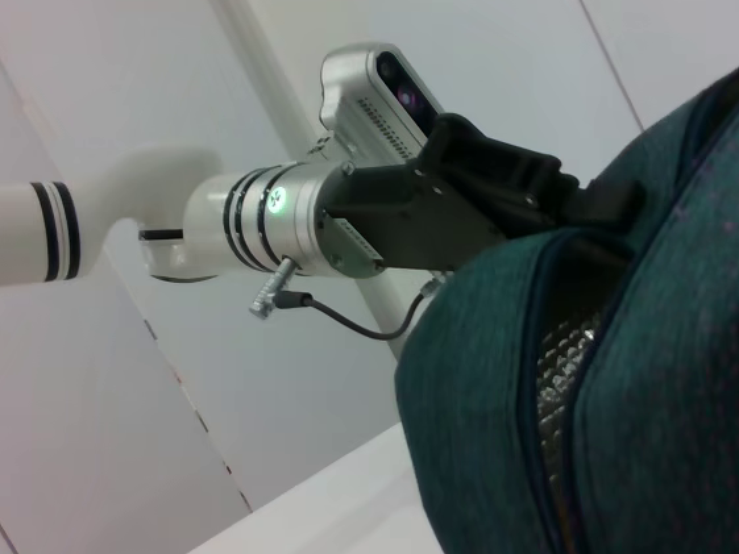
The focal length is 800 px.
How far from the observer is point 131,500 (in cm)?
124.3

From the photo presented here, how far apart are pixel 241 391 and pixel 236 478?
0.14 m

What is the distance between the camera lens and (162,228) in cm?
46.1

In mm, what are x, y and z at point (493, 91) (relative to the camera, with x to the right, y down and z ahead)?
(120, -181, 779)

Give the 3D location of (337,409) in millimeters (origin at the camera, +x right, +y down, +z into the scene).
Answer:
(-51, 214, 1275)

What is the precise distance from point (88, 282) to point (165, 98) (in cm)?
31.6

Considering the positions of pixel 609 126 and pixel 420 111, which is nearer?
pixel 420 111

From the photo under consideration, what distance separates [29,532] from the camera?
122.1 centimetres

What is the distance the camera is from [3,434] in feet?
4.03

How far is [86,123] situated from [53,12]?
18.3cm

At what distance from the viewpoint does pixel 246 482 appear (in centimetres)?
125.9

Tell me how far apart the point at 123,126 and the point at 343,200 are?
1017mm

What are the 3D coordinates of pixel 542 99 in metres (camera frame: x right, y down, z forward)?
(0.156, -0.160, 0.723)

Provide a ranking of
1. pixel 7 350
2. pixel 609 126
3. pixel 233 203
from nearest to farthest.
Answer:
pixel 233 203 < pixel 609 126 < pixel 7 350

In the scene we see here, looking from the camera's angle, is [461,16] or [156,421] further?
[156,421]

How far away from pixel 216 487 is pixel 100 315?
1.073 feet

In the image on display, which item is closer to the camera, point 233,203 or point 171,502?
point 233,203

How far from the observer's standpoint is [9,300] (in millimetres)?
1256

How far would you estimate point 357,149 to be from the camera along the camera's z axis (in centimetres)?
42.5

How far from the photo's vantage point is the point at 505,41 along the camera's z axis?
731 millimetres

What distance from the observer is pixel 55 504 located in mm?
1229

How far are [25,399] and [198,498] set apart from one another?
0.999ft

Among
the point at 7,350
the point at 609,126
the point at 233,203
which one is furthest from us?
the point at 7,350
